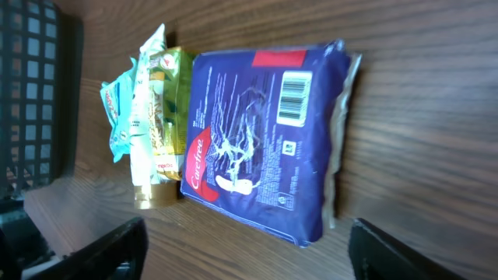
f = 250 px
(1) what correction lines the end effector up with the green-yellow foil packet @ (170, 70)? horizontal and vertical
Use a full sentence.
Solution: To line the gripper up with the green-yellow foil packet, it should move 76 millimetres left and 30 millimetres up.
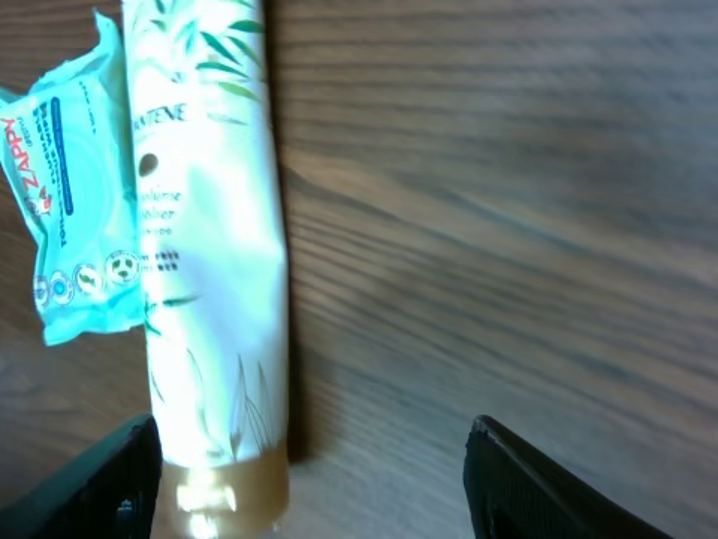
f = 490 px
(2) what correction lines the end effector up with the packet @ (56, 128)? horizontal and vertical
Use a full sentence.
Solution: To line the gripper up with the packet @ (56, 128), it should move 104 millimetres left and 41 millimetres up.
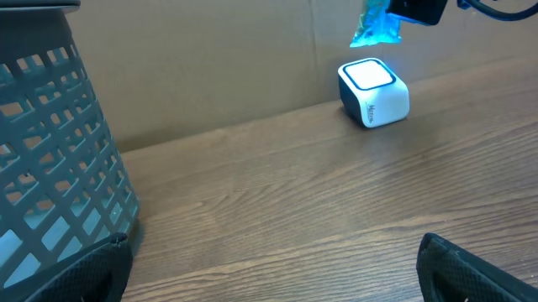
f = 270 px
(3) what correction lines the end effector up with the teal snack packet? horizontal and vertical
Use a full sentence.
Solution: To line the gripper up with the teal snack packet, it should move 158 millimetres right and 60 millimetres up.
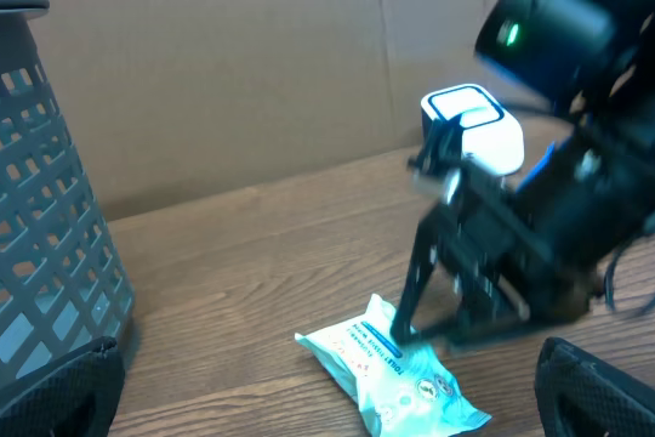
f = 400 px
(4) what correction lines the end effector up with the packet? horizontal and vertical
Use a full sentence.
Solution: To line the gripper up with the packet, it should move 45 millimetres right and 120 millimetres down.
